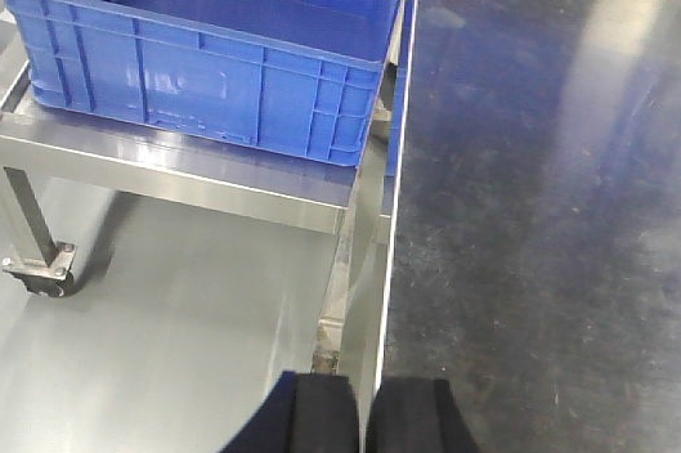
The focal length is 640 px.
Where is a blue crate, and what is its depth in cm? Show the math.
Position in the image: (197, 76)
Edge pixels: (32, 84), (380, 84)
Apparent span = 380 - 32 = 348 px
Actual span ≈ 41.3 cm
Depth = focal length · actual span / apparent span = 640 · 41.3 / 348 = 76.0 cm
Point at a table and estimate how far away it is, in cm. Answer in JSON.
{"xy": [569, 258], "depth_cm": 28.5}
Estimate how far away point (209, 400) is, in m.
1.048
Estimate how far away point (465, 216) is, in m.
0.289
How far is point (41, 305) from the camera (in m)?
1.089
